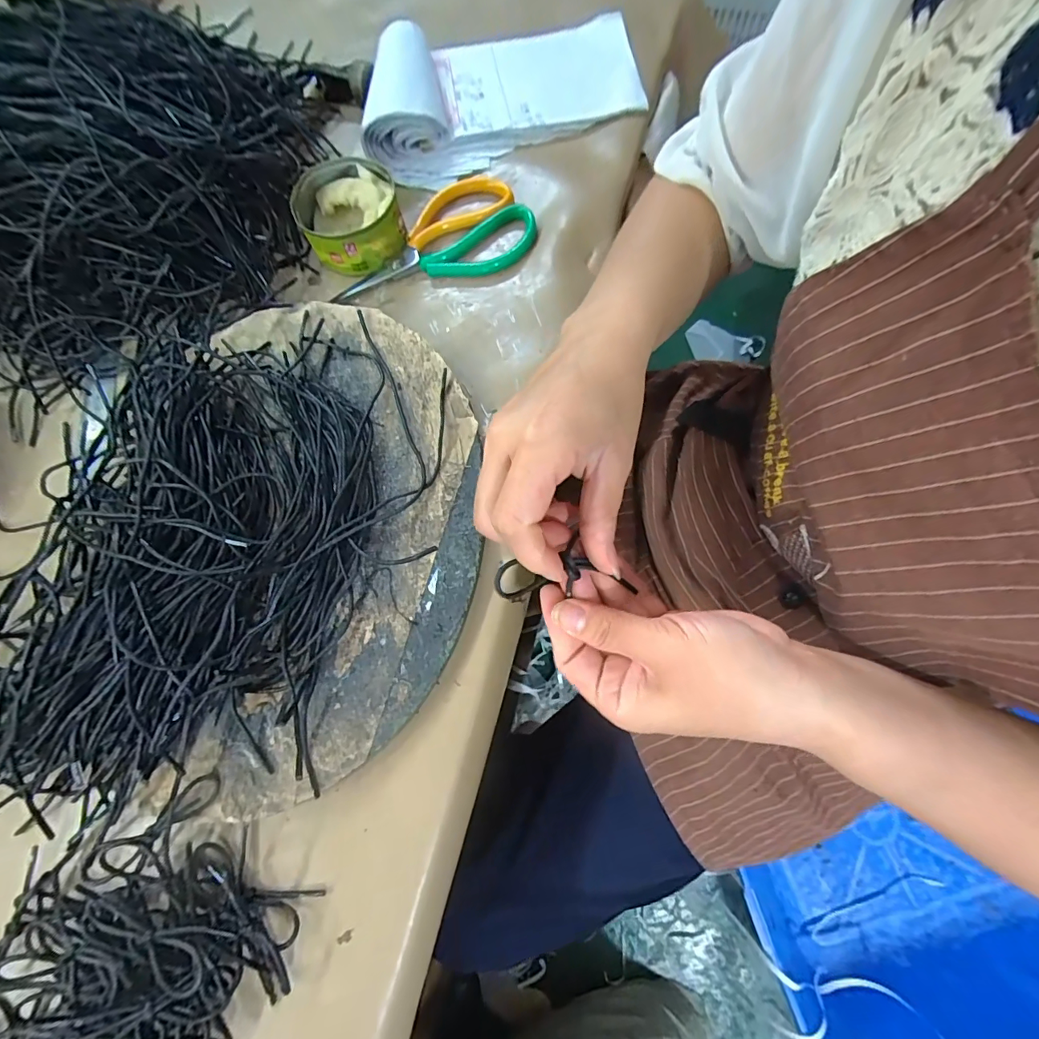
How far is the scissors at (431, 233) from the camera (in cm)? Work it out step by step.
Edge pixels: (336, 295), (518, 260)
True span across the view ~ 15.7 cm
Span in pixels = sqrt((518 - 336)**2 + (295 - 260)**2) = 185 px
Focal length ~ 450 px
Depth = focal length * true span / span in pixels = 450 * 15.7 / 185 = 38.2 cm
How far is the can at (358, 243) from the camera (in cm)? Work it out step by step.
Edge pixels: (326, 160), (373, 273)
True span across the view ~ 10.2 cm
Span in pixels = sqrt((373 - 326)**2 + (273 - 160)**2) = 122 px
Depth = focal length * true span / span in pixels = 450 * 10.2 / 122 = 37.6 cm
